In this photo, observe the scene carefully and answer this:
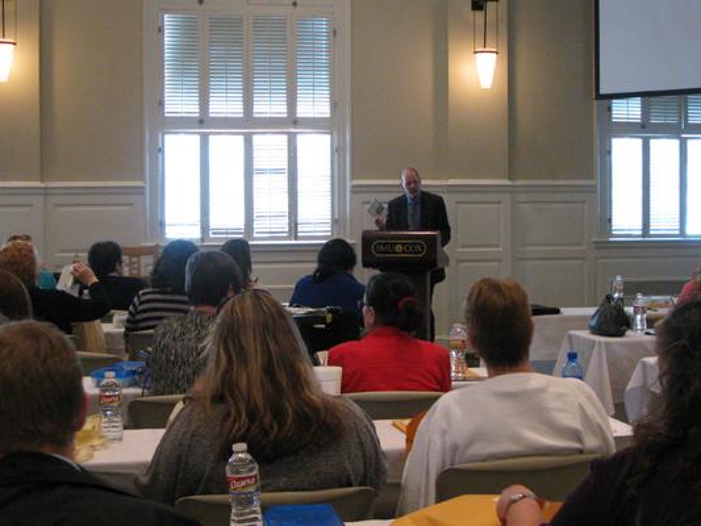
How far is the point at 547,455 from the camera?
2955 millimetres

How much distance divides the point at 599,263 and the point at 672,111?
163cm

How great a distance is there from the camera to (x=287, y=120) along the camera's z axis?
33.7 feet

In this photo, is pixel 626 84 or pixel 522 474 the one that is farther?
pixel 626 84

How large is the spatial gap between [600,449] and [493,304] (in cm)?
47

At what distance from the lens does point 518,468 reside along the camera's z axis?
2782 mm

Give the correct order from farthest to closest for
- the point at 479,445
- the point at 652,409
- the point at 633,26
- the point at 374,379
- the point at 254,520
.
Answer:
1. the point at 633,26
2. the point at 374,379
3. the point at 479,445
4. the point at 254,520
5. the point at 652,409

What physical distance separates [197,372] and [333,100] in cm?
639

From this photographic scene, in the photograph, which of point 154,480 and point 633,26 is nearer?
point 154,480

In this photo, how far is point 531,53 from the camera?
10.4 m

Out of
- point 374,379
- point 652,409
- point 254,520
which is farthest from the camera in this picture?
point 374,379

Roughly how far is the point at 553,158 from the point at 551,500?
313 inches

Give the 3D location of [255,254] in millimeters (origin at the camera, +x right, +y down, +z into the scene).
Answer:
(-816, -74, 10212)

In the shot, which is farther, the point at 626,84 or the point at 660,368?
the point at 626,84

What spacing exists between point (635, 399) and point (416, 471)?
3104mm

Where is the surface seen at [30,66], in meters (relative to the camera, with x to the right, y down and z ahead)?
(-2.62, -1.62, 9.84)

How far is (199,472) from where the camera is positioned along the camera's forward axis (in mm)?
2688

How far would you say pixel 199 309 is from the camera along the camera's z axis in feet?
14.4

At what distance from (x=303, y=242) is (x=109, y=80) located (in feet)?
6.95

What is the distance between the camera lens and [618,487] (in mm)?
1932

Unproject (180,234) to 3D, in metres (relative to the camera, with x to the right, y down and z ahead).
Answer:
(-1.46, -0.24, 10.26)

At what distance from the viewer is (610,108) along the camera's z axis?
10690 mm

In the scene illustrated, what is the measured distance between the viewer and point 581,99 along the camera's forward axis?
34.5ft
